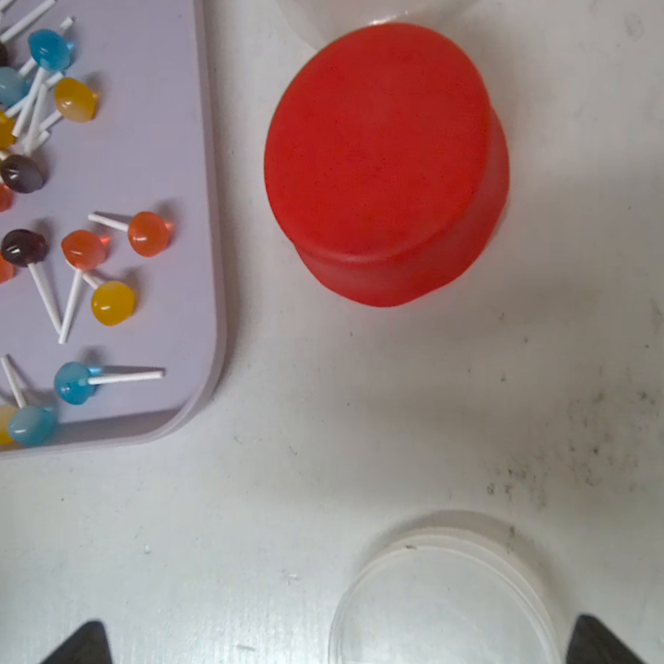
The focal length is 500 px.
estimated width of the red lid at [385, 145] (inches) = 2.5
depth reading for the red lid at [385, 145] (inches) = 5.2
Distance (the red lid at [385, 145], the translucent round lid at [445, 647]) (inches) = 5.3
